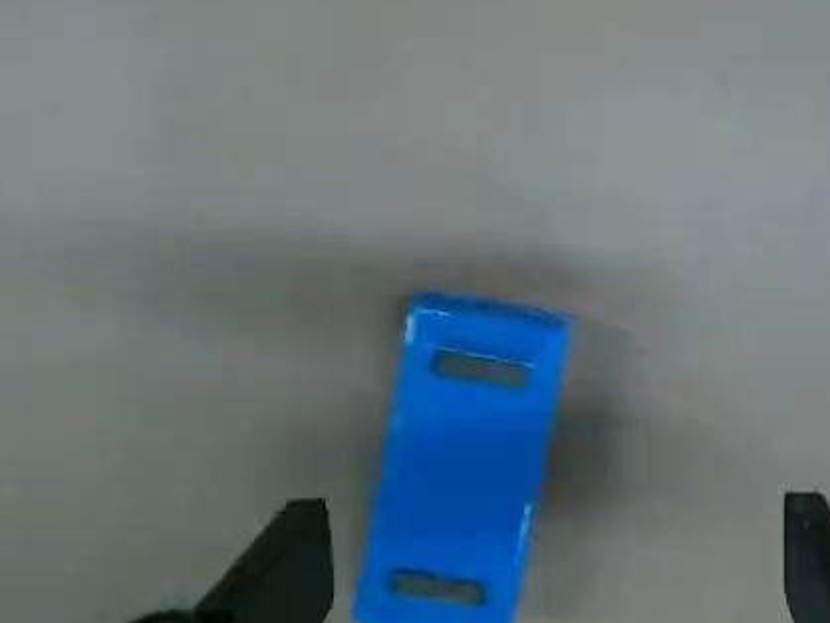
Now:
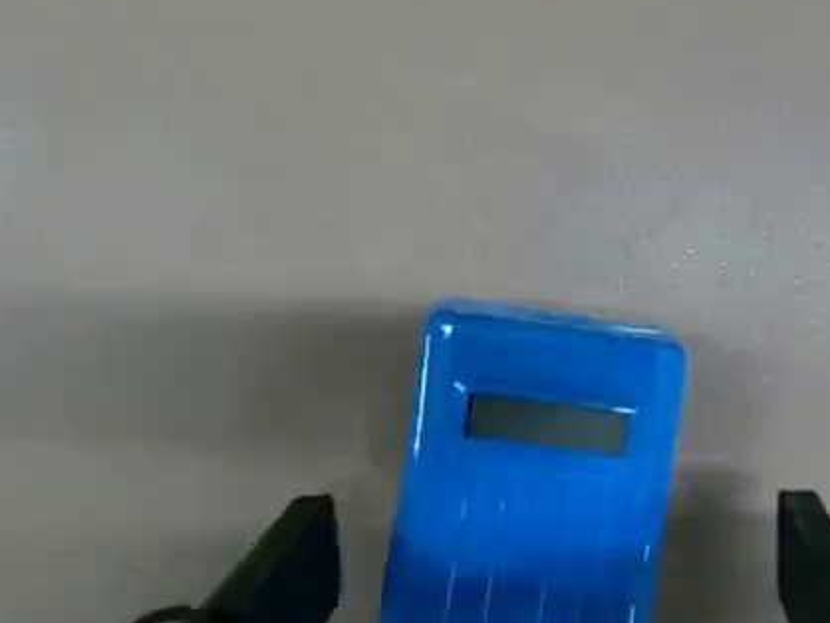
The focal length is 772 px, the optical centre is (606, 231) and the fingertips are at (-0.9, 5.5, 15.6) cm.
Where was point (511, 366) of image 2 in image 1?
[460, 337]
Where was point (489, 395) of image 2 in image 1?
[447, 352]
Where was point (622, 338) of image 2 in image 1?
[528, 321]
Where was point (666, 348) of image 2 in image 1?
[554, 327]
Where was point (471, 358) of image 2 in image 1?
[435, 331]
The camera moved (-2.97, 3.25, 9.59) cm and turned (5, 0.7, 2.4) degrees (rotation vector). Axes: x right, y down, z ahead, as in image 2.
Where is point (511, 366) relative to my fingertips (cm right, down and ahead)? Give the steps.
Same point in image 1: (460, 337)
Lens distortion: small
Without the rotation = (460, 337) rotated by (-5, -0.7, -2.4) degrees = (454, 413)
Shift in x = 454 - 511 = -57 px
Pixels from centre = 454 - 606 = -152 px
Depth = (focal length * move right - pixels from centre * move ahead) / shift = (772 * (-2.97) - (-152) * 9.59) / (-57) = (-2292.84 - (-1457.68)) / (-57) = -835.16 / (-57) = 14.7 cm
Right of the camera = (x - centre x) * depth / focal length = (511 - 606) * 14.7 / 772 = -1.8 cm
Down from the camera = (y - centre y) * depth / focal length = (366 - 231) * 14.7 / 772 = 2.6 cm
From the fingertips = (right, down, depth) - fingertips = (-1.8, 2.6, 14.7) - (-0.9, 5.5, 15.6) = (-0.9, -2.9, -0.9) cm
Would closing now pinch that exact spot? no
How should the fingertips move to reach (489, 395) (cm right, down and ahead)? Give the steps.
Same point in image 1: (447, 352)
Lens distortion: small
Without the rotation = (447, 352) rotated by (-5, -0.7, -2.4) degrees = (441, 430)
Shift in x = 441 - 489 = -48 px
Pixels from centre = 441 - 606 = -165 px
Depth = (focal length * move right - pixels from centre * move ahead) / shift = (772 * (-2.97) - (-165) * 9.59) / (-48) = (-2292.84 - (-1582.35)) / (-48) = -710.49 / (-48) = 14.8 cm
Right of the camera = (x - centre x) * depth / focal length = (489 - 606) * 14.8 / 772 = -2.2 cm
Down from the camera = (y - centre y) * depth / focal length = (395 - 231) * 14.8 / 772 = 3.1 cm
From the fingertips = (right, down, depth) - fingertips = (-2.2, 3.1, 14.8) - (-0.9, 5.5, 15.6) = (-1.3, -2.4, -0.8) cm
Would closing now pinch that exact spot? no
